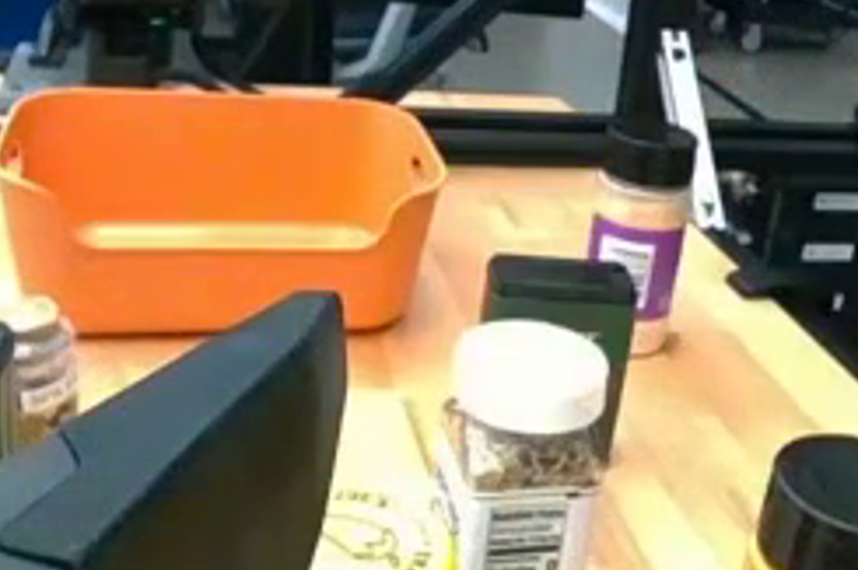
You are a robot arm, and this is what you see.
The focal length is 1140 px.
<question>Which way, closer to the camera or farther from it, must the orange tray @ (204, 204) be carried to arrive at the white cap @ (530, 365)?
A: closer
B: farther</question>
<answer>A: closer</answer>
<question>Is the white cap @ (530, 365) over 9.4 cm wide?
A: No
B: Yes</question>
<answer>A: No</answer>
<question>From the camera's view, to reach the orange tray @ (204, 204), which way must the white cap @ (530, 365) travel horizontally?
A: right
B: left</question>
<answer>B: left</answer>
<question>Say whether the white cap @ (530, 365) appears up or down from the orange tray @ (204, 204) in the image.
A: down
B: up</question>
<answer>A: down</answer>
